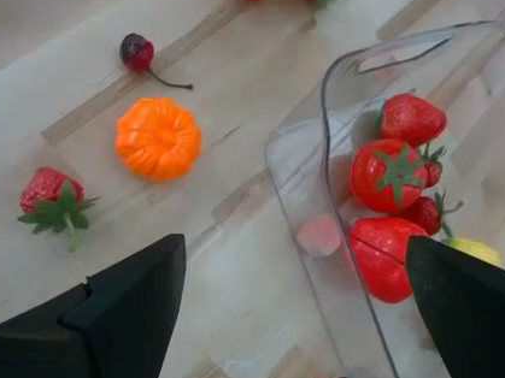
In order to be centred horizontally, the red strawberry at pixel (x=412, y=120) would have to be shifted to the left.
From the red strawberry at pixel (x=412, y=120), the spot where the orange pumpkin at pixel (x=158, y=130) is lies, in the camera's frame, 18 centimeters left, 2 centimeters down and 7 centimeters back.
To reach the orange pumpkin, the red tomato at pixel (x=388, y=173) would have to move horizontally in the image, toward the left.
